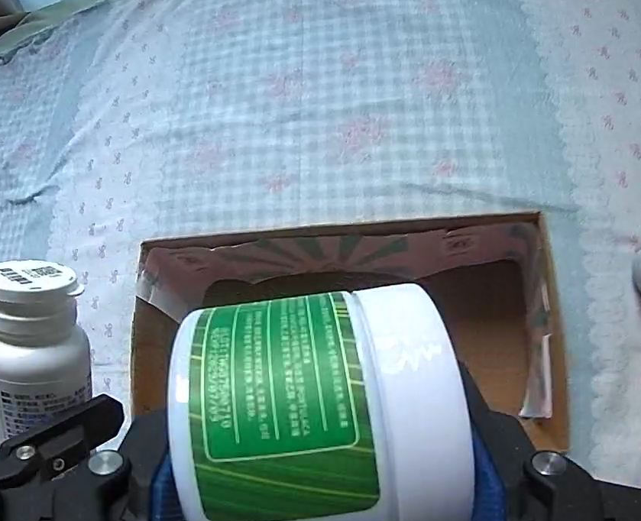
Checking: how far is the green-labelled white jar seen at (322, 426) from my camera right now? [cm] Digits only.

7.5

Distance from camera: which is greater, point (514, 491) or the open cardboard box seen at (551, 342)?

open cardboard box seen at (551, 342)

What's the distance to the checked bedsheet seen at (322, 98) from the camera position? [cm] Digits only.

47.6

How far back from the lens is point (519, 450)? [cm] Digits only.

8.0

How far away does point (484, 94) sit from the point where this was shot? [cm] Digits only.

42.8

